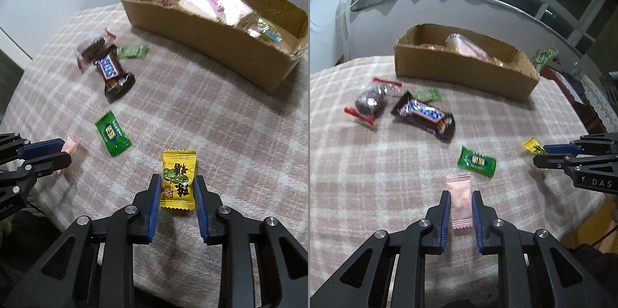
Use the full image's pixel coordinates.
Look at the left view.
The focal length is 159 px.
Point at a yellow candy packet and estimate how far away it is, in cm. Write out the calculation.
Location: (178, 177)
Edges: (177, 208), (179, 149)
Size in pixels = sqrt((179 - 177)**2 + (208 - 149)**2) = 59 px
True size ~ 4.6 cm
Depth = focal length * true size / size in pixels = 159 * 4.6 / 59 = 12.4 cm
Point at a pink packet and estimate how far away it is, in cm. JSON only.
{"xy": [71, 145], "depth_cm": 14.1}
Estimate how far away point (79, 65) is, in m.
0.19
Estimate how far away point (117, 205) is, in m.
0.14
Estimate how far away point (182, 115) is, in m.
0.16
